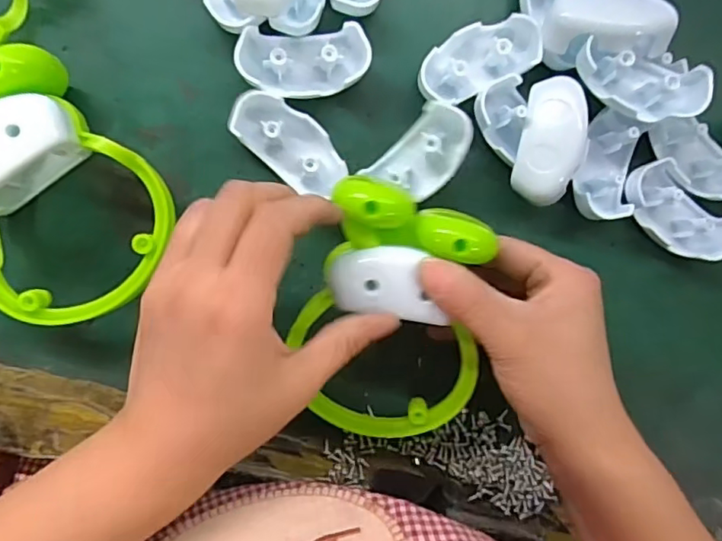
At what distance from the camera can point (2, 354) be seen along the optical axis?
0.305 meters

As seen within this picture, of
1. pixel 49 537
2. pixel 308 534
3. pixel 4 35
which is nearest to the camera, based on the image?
pixel 49 537

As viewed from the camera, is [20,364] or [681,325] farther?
[681,325]

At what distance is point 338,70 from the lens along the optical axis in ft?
1.020

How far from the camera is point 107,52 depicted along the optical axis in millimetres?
306

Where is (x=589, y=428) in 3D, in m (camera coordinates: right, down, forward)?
(0.099, 0.069, 0.245)

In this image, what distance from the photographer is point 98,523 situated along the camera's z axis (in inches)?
8.65

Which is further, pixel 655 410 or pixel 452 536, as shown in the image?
pixel 655 410

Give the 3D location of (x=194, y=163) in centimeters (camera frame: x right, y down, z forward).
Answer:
(-9.2, -5.9, 31.3)

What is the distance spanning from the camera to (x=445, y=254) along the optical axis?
0.258 metres

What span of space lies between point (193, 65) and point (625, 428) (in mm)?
284

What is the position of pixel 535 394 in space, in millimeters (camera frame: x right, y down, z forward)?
(77, 55, 249)

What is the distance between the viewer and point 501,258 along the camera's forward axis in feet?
0.948

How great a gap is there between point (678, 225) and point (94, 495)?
0.327 m

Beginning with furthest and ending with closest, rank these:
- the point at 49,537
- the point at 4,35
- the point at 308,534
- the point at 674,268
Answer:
the point at 674,268
the point at 4,35
the point at 308,534
the point at 49,537

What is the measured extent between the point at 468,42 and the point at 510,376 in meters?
0.185

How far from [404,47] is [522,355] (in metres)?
0.184

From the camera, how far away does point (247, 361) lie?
21.8cm

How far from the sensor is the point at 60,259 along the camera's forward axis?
30.6cm

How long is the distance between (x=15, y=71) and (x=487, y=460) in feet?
1.039

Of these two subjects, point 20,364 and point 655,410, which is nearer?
point 20,364

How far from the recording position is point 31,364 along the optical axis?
30.6 cm

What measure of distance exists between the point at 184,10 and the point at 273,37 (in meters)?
0.053
